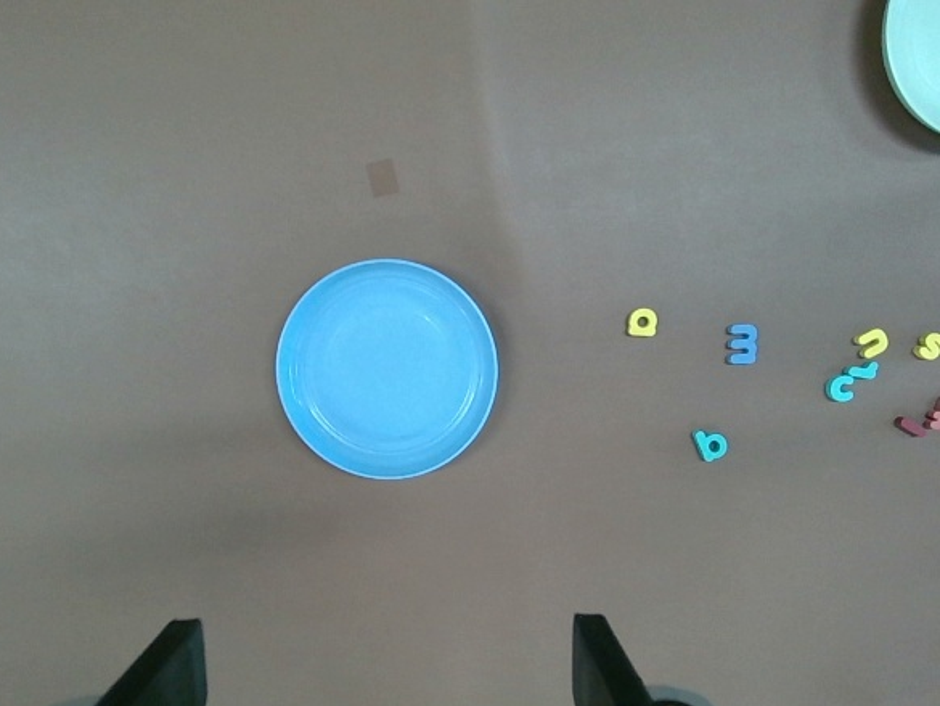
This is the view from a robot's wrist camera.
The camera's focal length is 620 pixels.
What's the forward offset of the blue plate at [388, 353] from the fingertips along the tool axis? No need to be exact.
=> 16 inches
What lateral correction lines the TCP up with the blue plate at [388, 353]? No need to be exact.
=> left 1 inch
